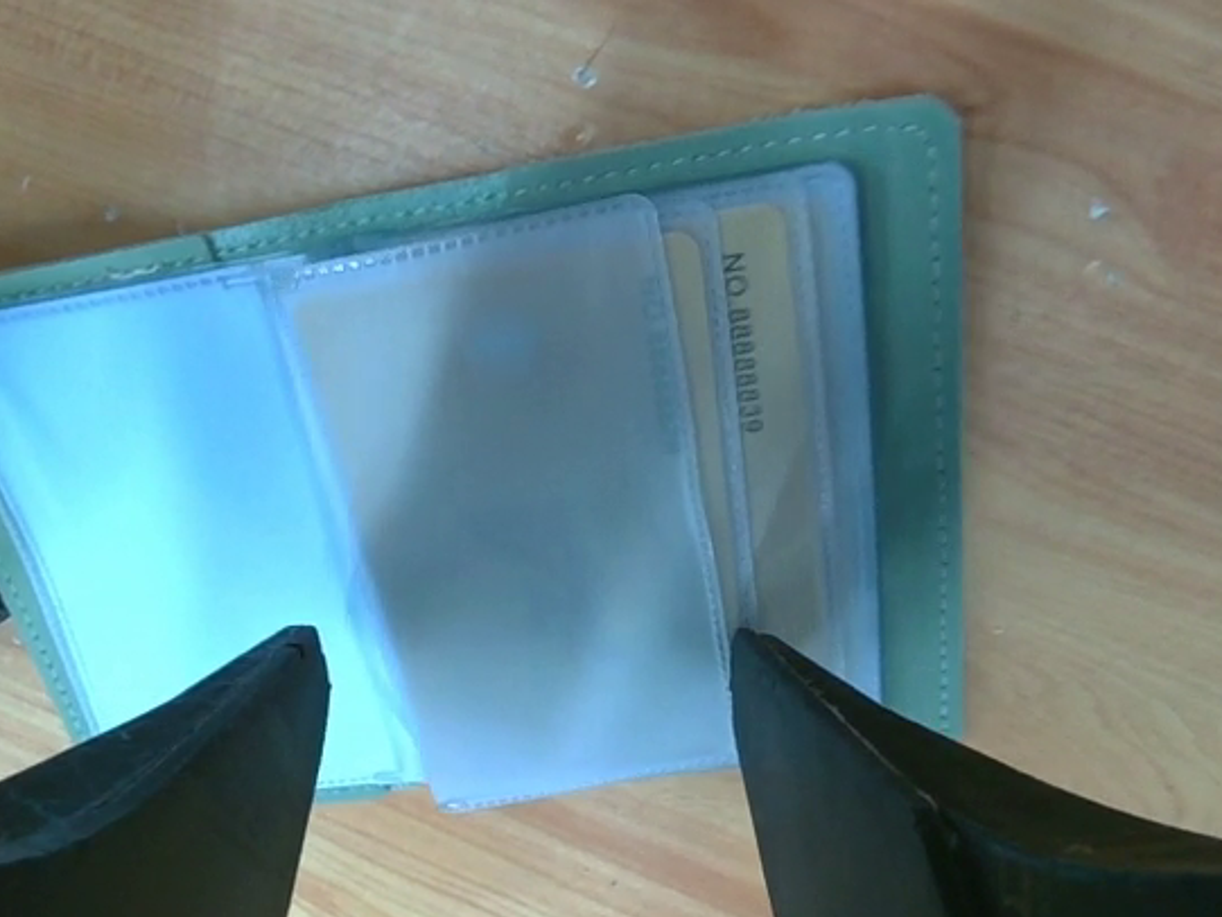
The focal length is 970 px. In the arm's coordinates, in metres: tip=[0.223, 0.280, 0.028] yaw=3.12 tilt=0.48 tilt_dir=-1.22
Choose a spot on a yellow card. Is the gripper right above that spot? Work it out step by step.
Yellow card: at (683, 249)
Where the gripper would land: (538, 635)
Offset right in the picture ≈ 0.020 m
Offset up in the picture ≈ 0.059 m
Picture right, in the arm's axes = (cos(yaw), sin(yaw)) = (cos(3.12), sin(3.12)) = (-1.000, 0.022)
Picture up, in the arm's axes = (-sin(yaw), cos(yaw)) = (-0.022, -1.000)
Move = offset right * picture right + offset up * picture up = 0.020 * (-1.000, 0.022) + 0.059 * (-0.022, -1.000) = (-0.021, -0.059) m
Goal = tip + move = (0.223, 0.280) + (-0.021, -0.059) = (0.202, 0.221) m
Length of the move = sqrt((-0.021)^2 + (-0.059)^2) = 0.063 m
Lined up (within 0.02 m)? 0.063 >= 0.02, so no
